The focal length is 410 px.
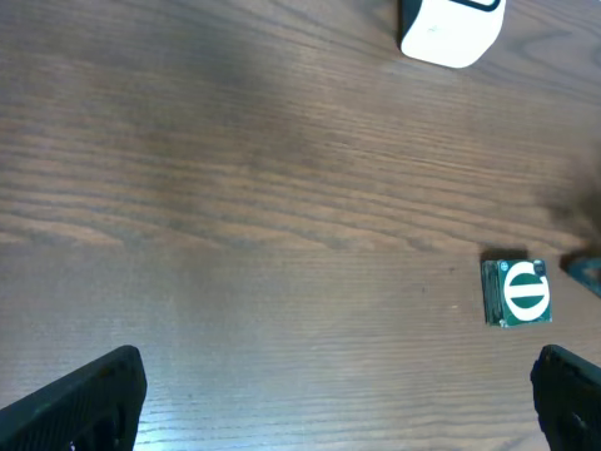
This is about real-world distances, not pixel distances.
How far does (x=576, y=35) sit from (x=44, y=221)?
0.616m

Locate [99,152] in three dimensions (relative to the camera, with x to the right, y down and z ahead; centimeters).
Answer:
(-15.1, -5.5, 32.0)

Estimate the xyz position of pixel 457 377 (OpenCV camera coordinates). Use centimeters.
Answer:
(14.7, 14.2, 36.7)

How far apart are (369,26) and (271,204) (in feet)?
0.701

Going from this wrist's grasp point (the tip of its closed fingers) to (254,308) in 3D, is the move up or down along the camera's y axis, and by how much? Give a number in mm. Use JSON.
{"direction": "down", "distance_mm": 33}

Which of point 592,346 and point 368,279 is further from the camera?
point 592,346

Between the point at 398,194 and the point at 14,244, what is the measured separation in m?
0.306

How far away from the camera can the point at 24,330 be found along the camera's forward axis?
289 mm

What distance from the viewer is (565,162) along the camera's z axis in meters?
0.449

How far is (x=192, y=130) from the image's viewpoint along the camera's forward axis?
341 mm

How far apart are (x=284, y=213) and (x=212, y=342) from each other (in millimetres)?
118

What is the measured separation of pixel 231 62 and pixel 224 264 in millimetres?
176

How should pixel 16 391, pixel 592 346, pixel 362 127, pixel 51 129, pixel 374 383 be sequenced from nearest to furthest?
1. pixel 16 391
2. pixel 51 129
3. pixel 374 383
4. pixel 362 127
5. pixel 592 346

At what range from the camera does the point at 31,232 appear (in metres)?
0.300

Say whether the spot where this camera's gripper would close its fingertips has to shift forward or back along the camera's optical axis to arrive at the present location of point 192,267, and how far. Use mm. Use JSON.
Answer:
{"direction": "forward", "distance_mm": 229}

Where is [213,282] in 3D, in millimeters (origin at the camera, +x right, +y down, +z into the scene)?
(-68, 45, 326)

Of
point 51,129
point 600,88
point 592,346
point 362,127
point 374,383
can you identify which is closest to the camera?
point 51,129

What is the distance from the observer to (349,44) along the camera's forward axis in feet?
1.297

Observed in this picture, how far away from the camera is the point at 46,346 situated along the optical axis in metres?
0.291

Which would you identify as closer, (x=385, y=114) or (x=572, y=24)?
(x=385, y=114)

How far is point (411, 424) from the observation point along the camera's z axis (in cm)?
34.8

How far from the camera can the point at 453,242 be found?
15.36 inches

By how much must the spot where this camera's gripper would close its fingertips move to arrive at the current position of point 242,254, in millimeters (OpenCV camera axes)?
(-54, -10, 240)

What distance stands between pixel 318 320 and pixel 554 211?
29.9 cm

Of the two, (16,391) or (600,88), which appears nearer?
(16,391)

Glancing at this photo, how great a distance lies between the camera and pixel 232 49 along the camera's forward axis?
14.25 inches

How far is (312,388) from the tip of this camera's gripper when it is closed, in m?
0.257
